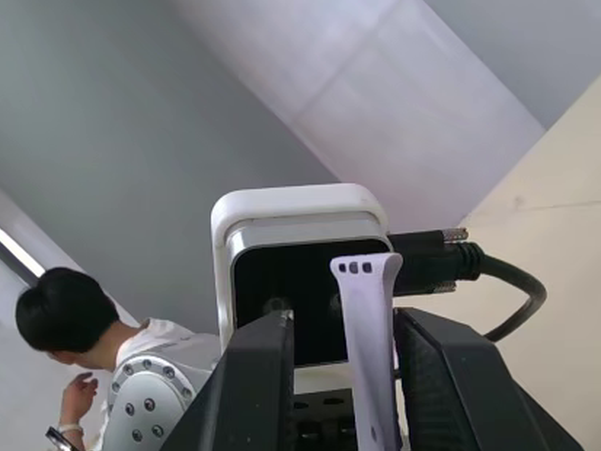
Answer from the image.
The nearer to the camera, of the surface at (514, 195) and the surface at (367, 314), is the surface at (367, 314).
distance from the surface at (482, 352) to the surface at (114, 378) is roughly 22.1 centimetres
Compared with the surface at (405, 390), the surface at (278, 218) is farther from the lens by 6.1 centimetres.
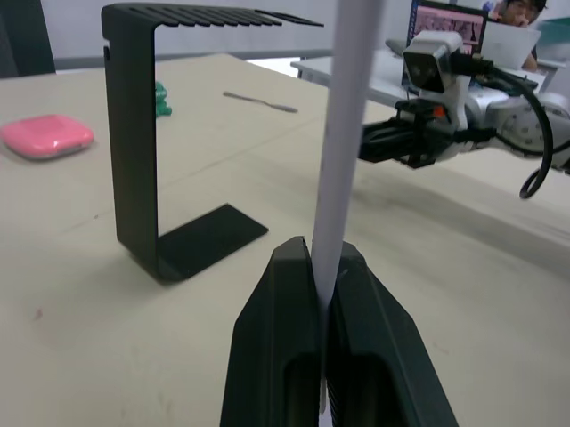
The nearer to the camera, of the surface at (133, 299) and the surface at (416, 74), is the surface at (133, 299).
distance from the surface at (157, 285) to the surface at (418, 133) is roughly 29.2 centimetres
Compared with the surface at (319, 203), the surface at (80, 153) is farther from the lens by 34.4 centimetres.
